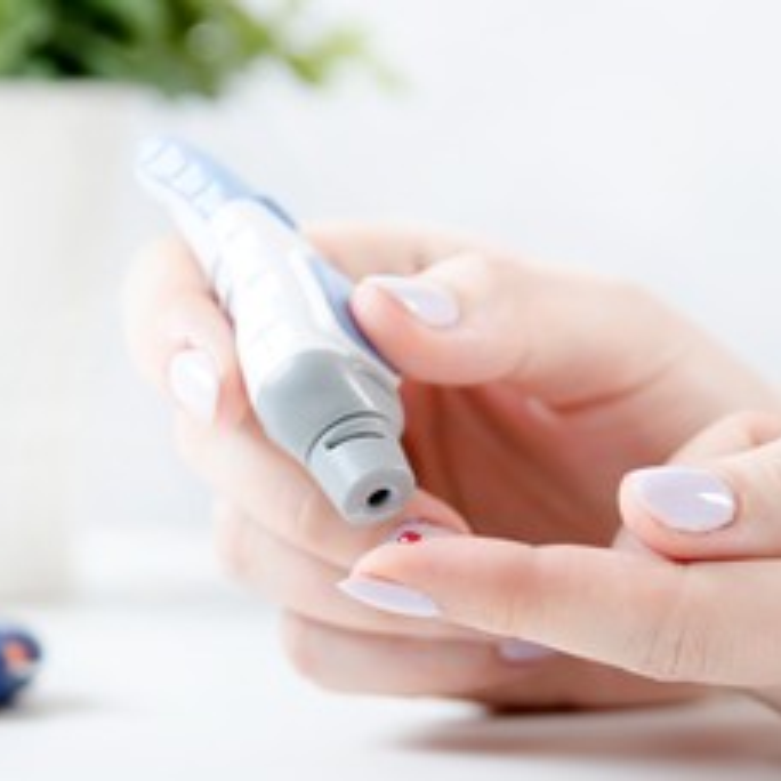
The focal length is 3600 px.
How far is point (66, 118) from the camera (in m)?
0.854
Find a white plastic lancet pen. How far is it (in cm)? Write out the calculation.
Position in the image: (289, 333)
Edges: (166, 138), (395, 512)
Apparent size = sqrt((395 - 166)^2 + (512 - 138)^2) = 439 px
Physical size: about 7.0 cm
Depth = focal length * physical size / apparent size = 3600 * 7.0 / 439 = 57.4 cm
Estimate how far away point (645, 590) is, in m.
0.545
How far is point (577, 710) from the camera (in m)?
0.674
